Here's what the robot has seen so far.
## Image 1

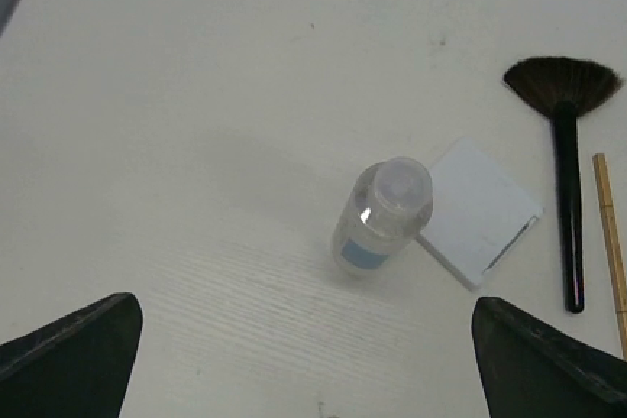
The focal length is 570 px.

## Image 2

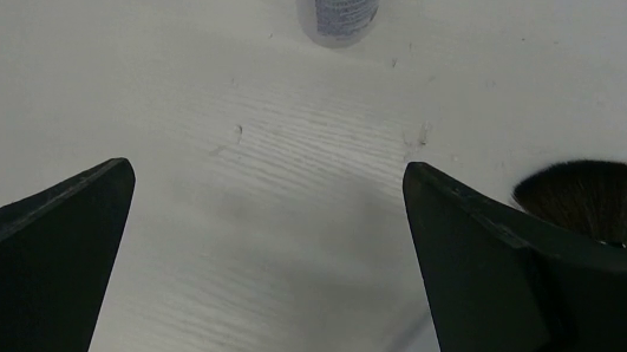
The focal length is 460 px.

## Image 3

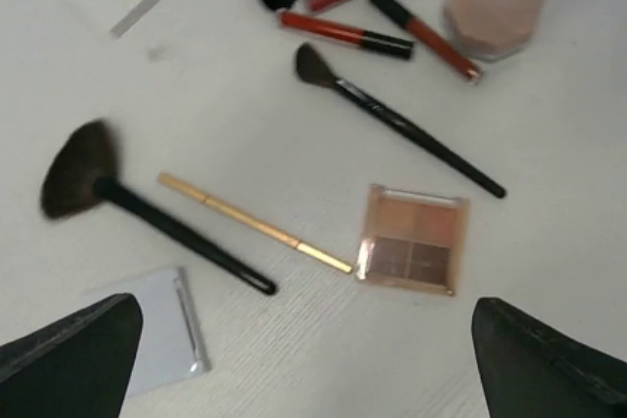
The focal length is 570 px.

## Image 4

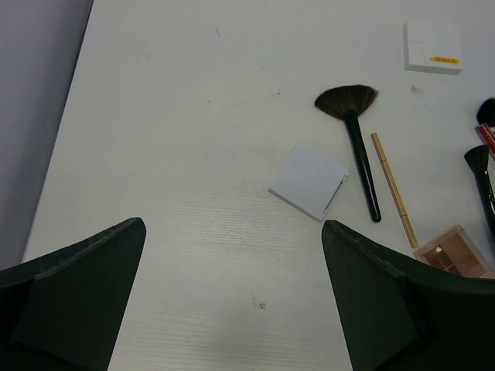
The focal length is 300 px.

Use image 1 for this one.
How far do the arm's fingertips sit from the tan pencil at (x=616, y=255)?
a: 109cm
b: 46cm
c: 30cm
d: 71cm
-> c
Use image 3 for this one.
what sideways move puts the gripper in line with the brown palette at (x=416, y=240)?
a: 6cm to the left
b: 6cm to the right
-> b
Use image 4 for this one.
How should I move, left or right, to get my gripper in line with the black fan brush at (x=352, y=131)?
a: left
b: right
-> b
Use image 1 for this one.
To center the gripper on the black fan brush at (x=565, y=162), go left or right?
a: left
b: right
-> b
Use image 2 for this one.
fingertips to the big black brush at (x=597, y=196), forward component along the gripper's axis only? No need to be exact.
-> 3cm
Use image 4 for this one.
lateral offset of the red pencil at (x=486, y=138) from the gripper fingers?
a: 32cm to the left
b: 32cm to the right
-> b
